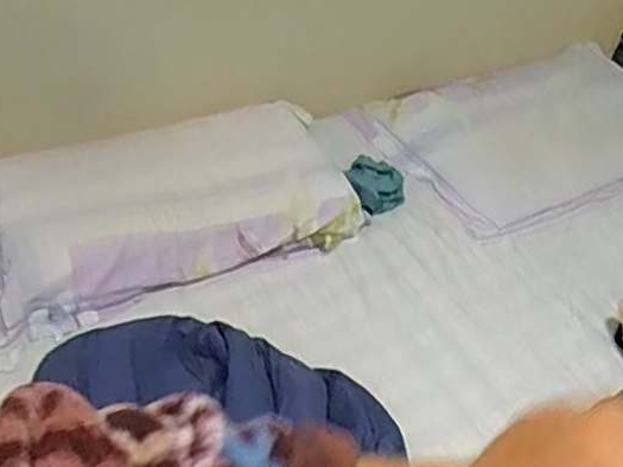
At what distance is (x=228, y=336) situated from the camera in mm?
1232

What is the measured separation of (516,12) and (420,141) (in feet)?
1.880

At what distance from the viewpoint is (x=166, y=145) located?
1.503 m

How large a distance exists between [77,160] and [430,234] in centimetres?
69.6

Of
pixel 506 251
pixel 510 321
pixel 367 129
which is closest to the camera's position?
pixel 510 321

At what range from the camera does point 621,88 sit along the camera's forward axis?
1.812 metres

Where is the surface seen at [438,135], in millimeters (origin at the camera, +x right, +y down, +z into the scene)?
(286, -221, 1707)

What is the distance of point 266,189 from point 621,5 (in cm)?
132.1

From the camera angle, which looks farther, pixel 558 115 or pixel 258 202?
pixel 558 115

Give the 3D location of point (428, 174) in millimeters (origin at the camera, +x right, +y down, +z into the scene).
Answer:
(259, -129, 1669)

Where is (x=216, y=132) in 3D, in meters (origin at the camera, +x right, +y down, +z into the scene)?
(-0.190, -0.203, 1.524)

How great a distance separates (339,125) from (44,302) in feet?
2.470

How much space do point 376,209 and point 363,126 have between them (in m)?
0.249

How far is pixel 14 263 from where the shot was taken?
52.09 inches

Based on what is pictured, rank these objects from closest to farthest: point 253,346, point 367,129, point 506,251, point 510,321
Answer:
point 253,346
point 510,321
point 506,251
point 367,129

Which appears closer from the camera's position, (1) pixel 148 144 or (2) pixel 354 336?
(2) pixel 354 336

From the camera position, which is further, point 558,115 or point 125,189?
point 558,115

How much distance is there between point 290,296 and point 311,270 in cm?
6.6

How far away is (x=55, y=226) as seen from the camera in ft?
4.386

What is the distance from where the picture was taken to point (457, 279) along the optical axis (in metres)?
1.432

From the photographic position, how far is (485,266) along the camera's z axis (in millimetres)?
1464

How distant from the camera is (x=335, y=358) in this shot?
134.5 cm

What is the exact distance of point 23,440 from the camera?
301 millimetres
